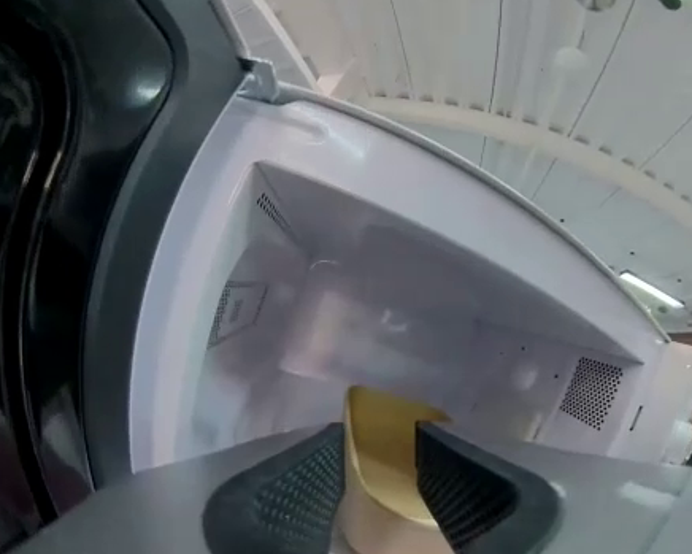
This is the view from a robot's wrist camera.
The photo places the container seen at (384, 513) at a depth of 3 in.
The camera depth at pixel (415, 115) is 80 in.
Looking through the camera, pixel (416, 124) is about 87 in away.
Between pixel (389, 375) and pixel (588, 451), the lens is nearest to pixel (588, 451).
Measured from the camera, pixel (524, 189) is 93 in away.
The depth of pixel (426, 373) is 13 in.
Pixel (326, 107) lies at roughly 3 in from the camera.
